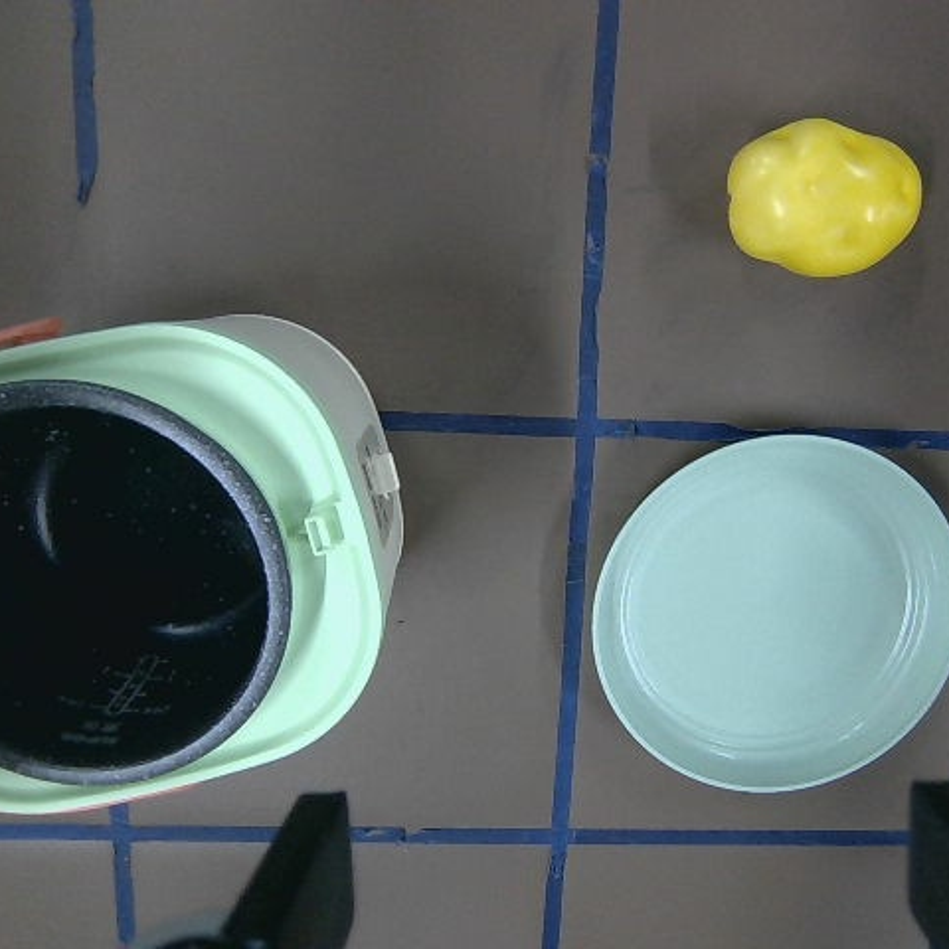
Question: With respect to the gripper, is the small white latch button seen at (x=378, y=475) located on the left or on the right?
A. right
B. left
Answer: B

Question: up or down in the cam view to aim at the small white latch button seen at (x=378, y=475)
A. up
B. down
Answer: A

